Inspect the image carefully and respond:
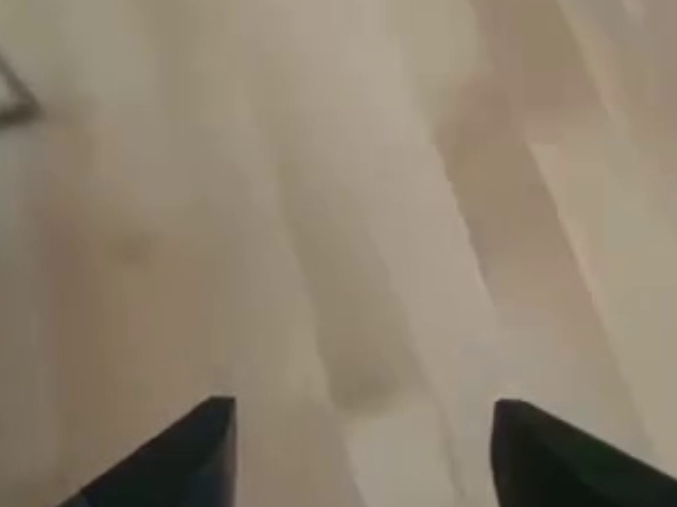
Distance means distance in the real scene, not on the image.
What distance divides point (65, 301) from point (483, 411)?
9.00 inches

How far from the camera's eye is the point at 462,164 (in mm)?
410

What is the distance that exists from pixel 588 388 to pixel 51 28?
37.6 cm

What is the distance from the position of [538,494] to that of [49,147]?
40.1 centimetres

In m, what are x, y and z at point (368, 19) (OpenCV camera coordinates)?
(0.017, -0.137, 0.444)

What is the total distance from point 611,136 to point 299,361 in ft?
0.680

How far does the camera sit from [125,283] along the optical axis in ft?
1.301

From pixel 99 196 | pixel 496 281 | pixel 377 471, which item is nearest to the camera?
pixel 377 471

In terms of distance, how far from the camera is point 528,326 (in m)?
0.377

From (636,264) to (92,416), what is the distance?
0.291m

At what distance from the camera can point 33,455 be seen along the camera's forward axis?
0.367 metres

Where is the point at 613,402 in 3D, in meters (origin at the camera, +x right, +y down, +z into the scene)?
(0.133, 0.073, 0.362)

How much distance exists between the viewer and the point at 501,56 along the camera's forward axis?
43.1 centimetres

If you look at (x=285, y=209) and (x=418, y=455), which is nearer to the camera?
(x=418, y=455)

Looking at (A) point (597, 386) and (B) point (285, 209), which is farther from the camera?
(B) point (285, 209)

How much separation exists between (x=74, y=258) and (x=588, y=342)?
0.907 feet

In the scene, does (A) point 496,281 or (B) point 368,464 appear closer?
(B) point 368,464

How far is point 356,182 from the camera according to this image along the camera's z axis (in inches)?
16.12

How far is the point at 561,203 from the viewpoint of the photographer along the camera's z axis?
1.308 feet

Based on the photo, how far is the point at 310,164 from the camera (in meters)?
0.415

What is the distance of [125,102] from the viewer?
435 mm

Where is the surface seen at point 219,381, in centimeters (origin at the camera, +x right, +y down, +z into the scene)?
(-6.2, 6.7, 37.5)

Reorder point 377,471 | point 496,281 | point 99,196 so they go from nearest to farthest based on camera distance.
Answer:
point 377,471 < point 496,281 < point 99,196
